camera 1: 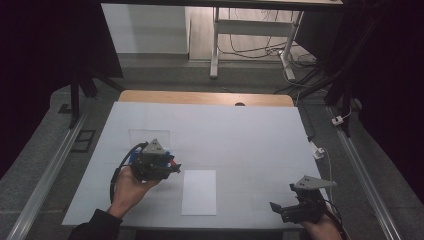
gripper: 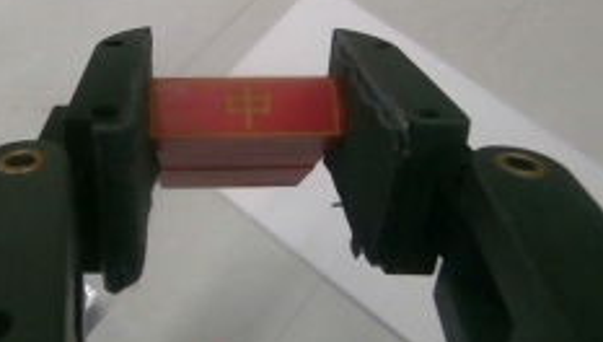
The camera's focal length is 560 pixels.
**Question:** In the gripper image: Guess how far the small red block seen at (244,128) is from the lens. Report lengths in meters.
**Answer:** 0.100 m

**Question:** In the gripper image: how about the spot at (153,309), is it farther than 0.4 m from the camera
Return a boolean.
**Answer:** False

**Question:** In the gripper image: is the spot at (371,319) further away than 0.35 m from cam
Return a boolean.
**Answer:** False

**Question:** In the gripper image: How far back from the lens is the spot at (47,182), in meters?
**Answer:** 0.068 m

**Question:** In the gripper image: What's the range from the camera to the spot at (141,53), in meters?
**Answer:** 0.097 m

